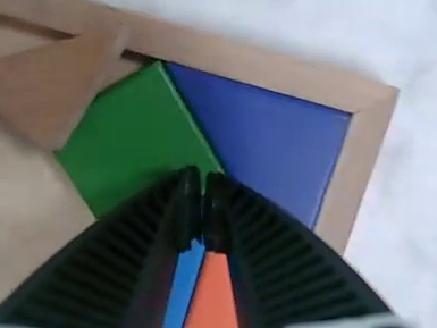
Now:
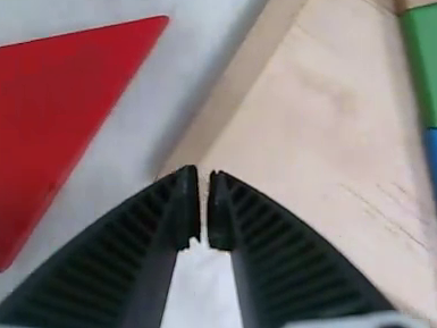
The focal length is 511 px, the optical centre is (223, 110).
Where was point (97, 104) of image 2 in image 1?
out of view
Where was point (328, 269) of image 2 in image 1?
on the gripper
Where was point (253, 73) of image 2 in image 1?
out of view
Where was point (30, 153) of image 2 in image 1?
out of view
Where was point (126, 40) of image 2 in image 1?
out of view
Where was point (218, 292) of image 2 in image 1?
out of view
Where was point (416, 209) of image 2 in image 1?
hidden
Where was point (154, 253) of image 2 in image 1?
on the gripper
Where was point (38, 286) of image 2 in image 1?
on the gripper
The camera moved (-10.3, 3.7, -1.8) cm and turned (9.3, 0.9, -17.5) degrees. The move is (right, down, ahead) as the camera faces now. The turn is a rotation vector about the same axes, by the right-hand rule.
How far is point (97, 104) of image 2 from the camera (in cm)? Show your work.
In image 1: out of view, so can't triangulate
Depth ≈ 14.9 cm
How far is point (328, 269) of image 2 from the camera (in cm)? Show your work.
In image 1: it moves with the camera, so can't triangulate
Depth ≈ 9.3 cm
